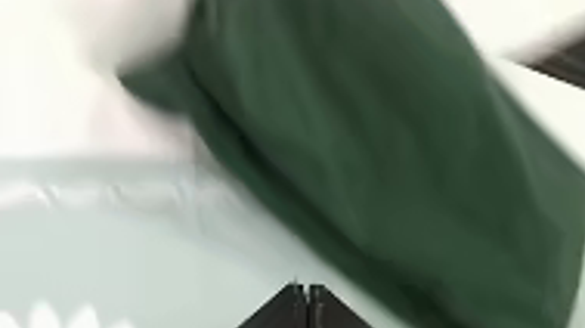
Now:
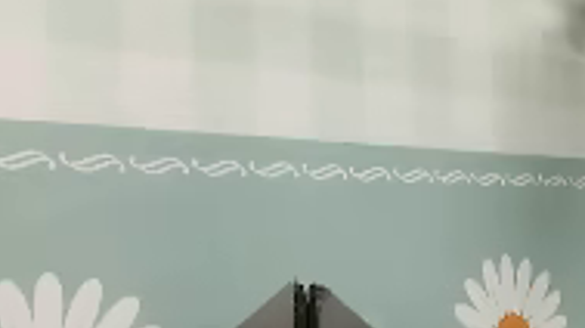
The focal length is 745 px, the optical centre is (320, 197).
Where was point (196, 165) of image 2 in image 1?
[189, 193]
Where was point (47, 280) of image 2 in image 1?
[44, 310]
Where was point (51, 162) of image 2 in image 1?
[46, 195]
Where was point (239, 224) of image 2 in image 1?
[233, 249]
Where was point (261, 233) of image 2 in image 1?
[254, 258]
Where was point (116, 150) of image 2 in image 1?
[110, 180]
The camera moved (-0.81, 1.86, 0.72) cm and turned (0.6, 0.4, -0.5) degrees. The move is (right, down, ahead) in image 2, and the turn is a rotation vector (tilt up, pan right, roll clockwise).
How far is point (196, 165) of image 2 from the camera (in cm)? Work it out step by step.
Same point in image 1: (189, 193)
Lens distortion: small
Without the rotation = (189, 193) rotated by (-0.6, -0.4, 0.5) degrees = (184, 200)
Shift in y = 200 - 165 = 35 px
Pixels from centre = 200 - 197 = 3 px
Depth = (focal length * move down - pixels from centre * move ahead) / shift = (745 * 1.86 - 3 * 0.72) / 35 = (1385.7 - 2.16) / 35 = 1383.54 / 35 = 39.5 cm
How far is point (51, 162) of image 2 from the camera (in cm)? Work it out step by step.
Same point in image 1: (46, 195)
Lens distortion: small
Without the rotation = (46, 195) rotated by (-0.6, -0.4, 0.5) degrees = (40, 200)
Shift in y = 200 - 162 = 38 px
Pixels from centre = 200 - 197 = 3 px
Depth = (focal length * move down - pixels from centre * move ahead) / shift = (745 * 1.86 - 3 * 0.72) / 38 = (1385.7 - 2.16) / 38 = 1383.54 / 38 = 36.4 cm
